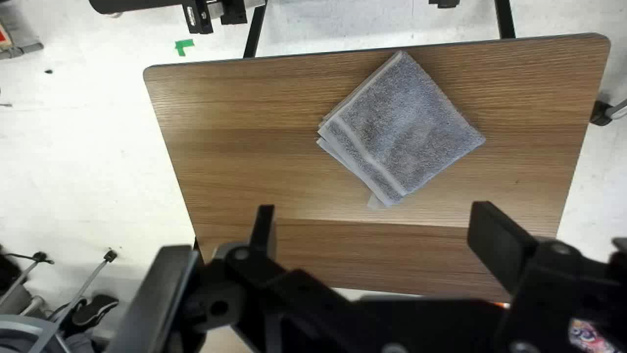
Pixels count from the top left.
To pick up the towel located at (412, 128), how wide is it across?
Roughly 7 inches.
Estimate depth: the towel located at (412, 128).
Roughly 19 inches.
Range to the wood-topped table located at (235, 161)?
Roughly 24 inches.
